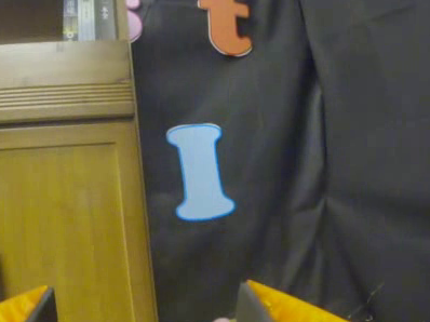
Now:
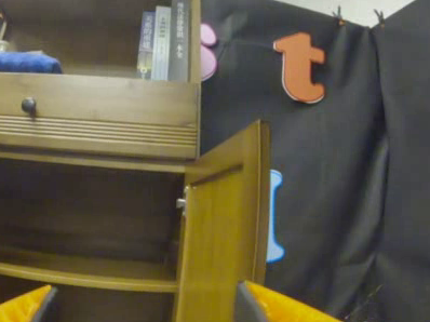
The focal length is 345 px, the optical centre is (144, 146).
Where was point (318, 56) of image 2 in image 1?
[242, 11]
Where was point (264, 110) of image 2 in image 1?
[193, 67]
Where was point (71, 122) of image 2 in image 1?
[1, 93]
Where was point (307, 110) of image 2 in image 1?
[236, 64]
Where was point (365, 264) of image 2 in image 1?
[317, 208]
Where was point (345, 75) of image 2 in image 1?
[271, 27]
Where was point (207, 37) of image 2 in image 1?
[131, 0]
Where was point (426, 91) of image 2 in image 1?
[355, 38]
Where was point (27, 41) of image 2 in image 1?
out of view
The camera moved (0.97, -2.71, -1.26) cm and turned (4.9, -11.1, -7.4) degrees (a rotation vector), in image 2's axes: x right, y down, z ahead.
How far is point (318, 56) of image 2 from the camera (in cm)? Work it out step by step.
Same point in image 1: (242, 11)
Lens distortion: too large to triangulate
Estimated depth: about 109.9 cm
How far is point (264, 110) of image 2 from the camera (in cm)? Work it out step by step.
Same point in image 1: (193, 67)
Lens distortion: too large to triangulate
Estimated depth: about 103.7 cm
